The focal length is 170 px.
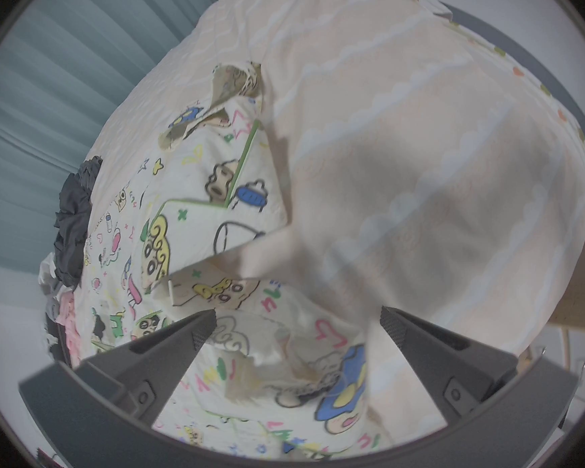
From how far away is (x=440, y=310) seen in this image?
83 mm

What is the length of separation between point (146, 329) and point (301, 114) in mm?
264

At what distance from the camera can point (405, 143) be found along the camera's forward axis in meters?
0.11

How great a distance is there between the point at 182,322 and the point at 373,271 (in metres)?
0.11

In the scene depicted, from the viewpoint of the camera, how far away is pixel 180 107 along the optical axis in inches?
8.07

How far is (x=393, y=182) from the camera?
10.9 centimetres

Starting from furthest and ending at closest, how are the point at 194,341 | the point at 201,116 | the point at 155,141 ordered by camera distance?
the point at 155,141 → the point at 201,116 → the point at 194,341

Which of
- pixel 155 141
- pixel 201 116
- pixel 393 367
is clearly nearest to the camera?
pixel 393 367

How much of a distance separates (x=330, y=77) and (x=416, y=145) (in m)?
0.10

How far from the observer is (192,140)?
0.13m

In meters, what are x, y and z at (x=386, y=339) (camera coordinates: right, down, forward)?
(0.060, 0.069, 0.094)

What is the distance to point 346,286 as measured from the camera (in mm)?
107

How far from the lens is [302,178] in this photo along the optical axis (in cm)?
12.1

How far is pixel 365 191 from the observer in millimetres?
112

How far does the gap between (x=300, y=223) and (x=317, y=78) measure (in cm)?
14.4

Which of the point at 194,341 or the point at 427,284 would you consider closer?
the point at 194,341

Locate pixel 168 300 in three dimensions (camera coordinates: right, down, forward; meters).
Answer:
(-0.073, 0.040, 0.087)

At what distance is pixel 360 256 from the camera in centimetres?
10.6

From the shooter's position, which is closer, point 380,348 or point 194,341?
point 194,341

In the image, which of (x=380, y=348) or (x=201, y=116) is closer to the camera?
(x=380, y=348)

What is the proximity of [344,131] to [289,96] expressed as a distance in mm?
70

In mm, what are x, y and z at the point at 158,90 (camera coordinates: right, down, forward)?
(-364, -381, 306)

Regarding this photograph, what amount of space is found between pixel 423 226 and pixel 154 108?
1.719ft
